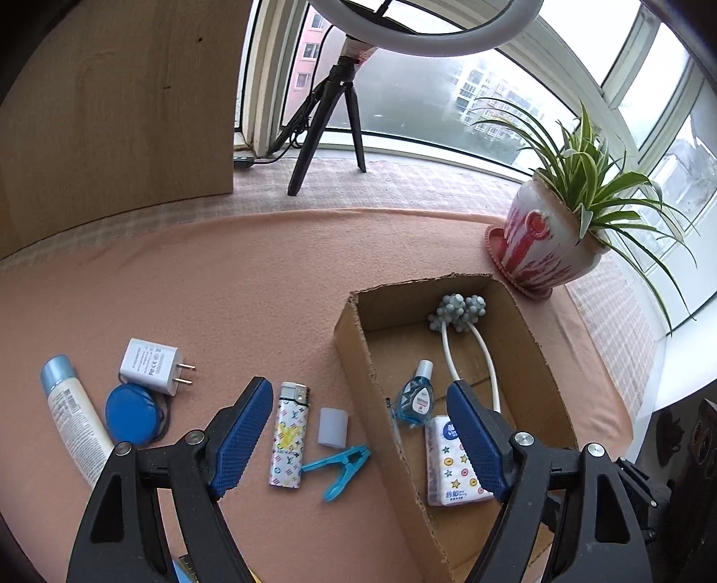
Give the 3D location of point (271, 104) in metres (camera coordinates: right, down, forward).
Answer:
(-0.127, -0.288, 0.303)

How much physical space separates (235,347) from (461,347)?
0.217m

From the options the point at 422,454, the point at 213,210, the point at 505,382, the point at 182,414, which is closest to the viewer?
the point at 182,414

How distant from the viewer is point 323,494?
0.561ft

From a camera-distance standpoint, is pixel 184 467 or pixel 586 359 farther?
pixel 586 359

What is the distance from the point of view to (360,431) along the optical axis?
20.6cm

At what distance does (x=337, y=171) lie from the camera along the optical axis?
1.308ft

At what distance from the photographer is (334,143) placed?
426 mm

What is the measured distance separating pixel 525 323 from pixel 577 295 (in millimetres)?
349

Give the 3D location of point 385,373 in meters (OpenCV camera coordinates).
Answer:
(0.022, 0.059, 0.235)

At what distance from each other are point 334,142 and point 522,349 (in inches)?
17.12

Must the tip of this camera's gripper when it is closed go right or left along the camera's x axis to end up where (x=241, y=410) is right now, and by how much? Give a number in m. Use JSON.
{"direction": "left", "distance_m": 0.040}

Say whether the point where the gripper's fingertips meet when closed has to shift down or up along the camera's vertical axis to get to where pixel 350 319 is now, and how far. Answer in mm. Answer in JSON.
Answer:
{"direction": "up", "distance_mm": 25}

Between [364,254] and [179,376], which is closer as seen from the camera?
[179,376]

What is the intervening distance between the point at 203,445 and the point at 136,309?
0.701 ft

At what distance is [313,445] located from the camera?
191mm

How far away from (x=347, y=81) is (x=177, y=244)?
0.924 feet

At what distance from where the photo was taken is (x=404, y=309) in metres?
0.244

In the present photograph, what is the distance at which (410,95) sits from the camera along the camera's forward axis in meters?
0.407

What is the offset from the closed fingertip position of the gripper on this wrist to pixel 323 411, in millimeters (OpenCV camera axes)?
(-28, 47, 69)

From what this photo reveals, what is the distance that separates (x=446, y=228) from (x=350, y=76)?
257mm

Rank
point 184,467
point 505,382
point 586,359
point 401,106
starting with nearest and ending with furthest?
point 184,467 → point 505,382 → point 586,359 → point 401,106

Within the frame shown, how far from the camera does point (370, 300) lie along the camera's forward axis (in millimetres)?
212

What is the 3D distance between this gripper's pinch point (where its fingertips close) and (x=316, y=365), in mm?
104

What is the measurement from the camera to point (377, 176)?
0.423 metres

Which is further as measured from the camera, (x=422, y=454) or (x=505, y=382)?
(x=505, y=382)

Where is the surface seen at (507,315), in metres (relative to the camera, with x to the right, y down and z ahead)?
(0.150, 0.010, 0.253)
